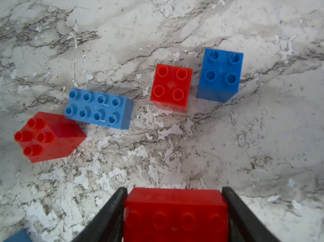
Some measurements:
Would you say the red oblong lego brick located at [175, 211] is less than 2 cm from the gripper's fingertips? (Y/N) N
